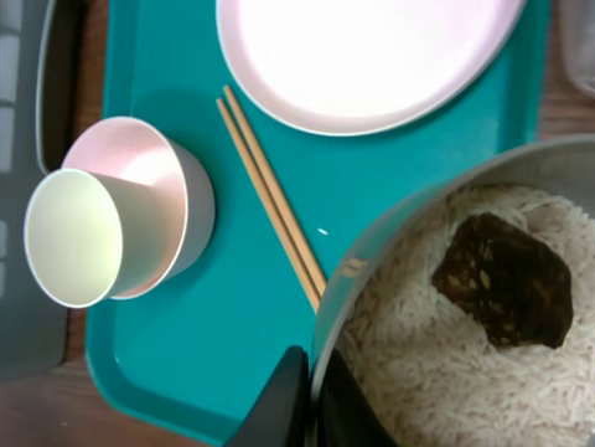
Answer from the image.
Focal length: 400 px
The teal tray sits 12.0 inches from the camera.
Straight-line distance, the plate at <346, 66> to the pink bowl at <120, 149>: 6.9 inches.
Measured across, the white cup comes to 3.3 inches.
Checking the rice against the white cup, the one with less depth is the rice.
